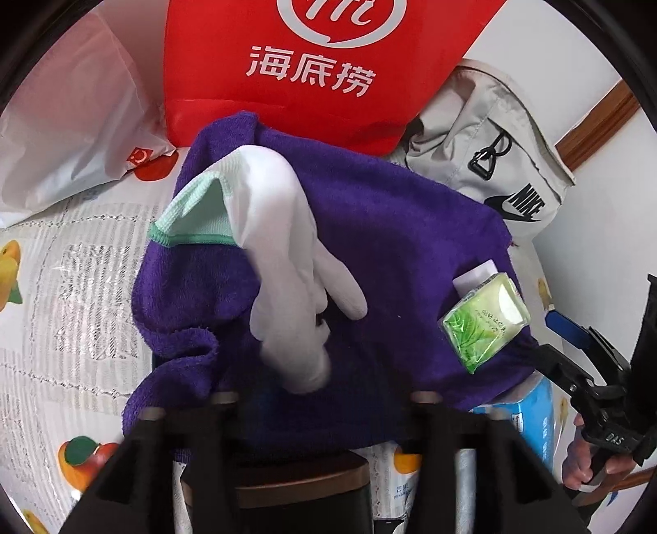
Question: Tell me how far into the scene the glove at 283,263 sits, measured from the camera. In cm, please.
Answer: 11.4

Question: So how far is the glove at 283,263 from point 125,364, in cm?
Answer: 11.5

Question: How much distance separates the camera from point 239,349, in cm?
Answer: 13.4

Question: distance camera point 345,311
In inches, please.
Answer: 6.2

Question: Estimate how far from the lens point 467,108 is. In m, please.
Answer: 0.179

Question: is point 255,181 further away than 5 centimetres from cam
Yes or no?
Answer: Yes.

